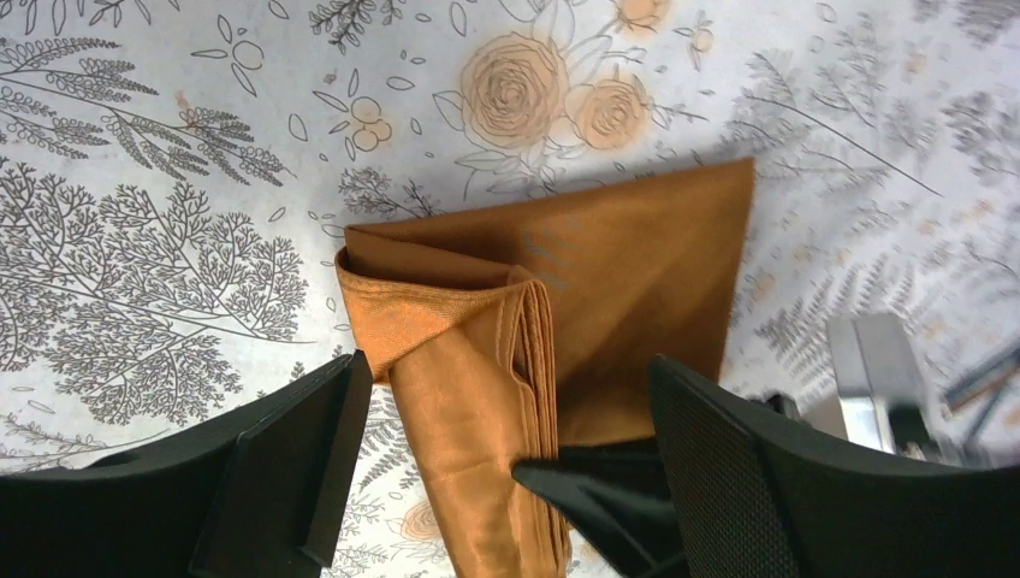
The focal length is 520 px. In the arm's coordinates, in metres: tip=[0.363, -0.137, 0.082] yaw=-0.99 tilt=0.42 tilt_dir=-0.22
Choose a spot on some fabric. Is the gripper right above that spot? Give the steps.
Fabric: pixel (519, 301)
Where the gripper would land: (473, 293)
Offset right in the image ≈ 0.014 m
Offset up in the image ≈ -0.002 m
Image right, in the arm's axes = (cos(yaw), sin(yaw)) = (cos(-0.99), sin(-0.99)) = (0.549, -0.836)
Image up, in the arm's axes = (-sin(yaw), cos(yaw)) = (0.836, 0.549)
Move = offset right * image right + offset up * image up = 0.014 * (0.549, -0.836) + (-0.002) * (0.836, 0.549) = (0.006, -0.013) m
Goal = tip + move = (0.363, -0.137) + (0.006, -0.013) = (0.369, -0.150) m
Distance to move = sqrt(0.006^2 + (-0.013)^2) = 0.014 m
Lined up (within 0.02 m)? 0.014 < 0.02, so yes
